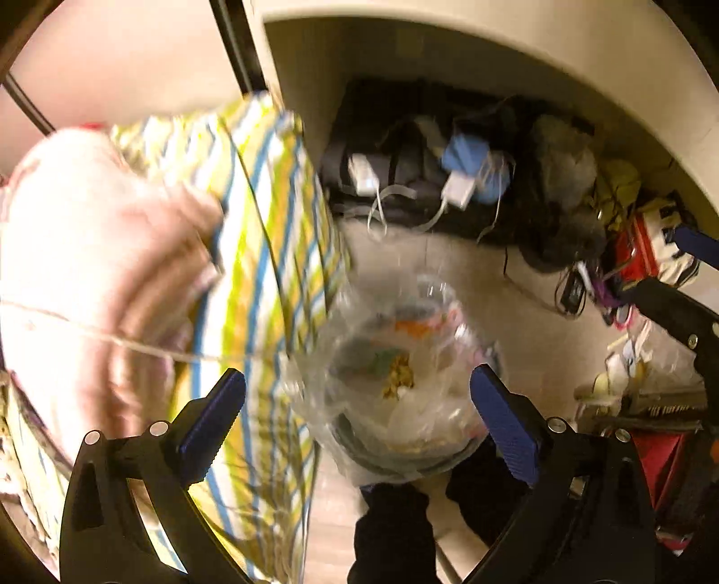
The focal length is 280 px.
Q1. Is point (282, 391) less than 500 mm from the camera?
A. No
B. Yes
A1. B

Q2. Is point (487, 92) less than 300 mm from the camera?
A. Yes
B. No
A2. B

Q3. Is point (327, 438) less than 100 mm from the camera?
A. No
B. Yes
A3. A

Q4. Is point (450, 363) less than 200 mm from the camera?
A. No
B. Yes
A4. A

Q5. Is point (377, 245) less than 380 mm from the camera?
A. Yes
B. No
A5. B

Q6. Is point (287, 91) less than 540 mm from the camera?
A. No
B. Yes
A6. B

